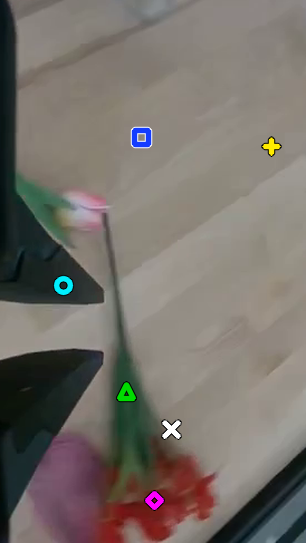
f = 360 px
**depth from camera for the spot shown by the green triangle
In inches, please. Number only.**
13.3

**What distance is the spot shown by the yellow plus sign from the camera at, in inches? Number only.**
16.1

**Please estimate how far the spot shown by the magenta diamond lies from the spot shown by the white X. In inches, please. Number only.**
2.7

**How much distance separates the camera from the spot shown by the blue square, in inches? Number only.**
14.1

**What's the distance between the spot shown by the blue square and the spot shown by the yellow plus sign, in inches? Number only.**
6.0

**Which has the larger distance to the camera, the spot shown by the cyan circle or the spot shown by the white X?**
spot shown by the white X

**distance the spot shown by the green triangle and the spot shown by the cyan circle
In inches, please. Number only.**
11.2

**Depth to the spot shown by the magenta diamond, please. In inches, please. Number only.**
13.1

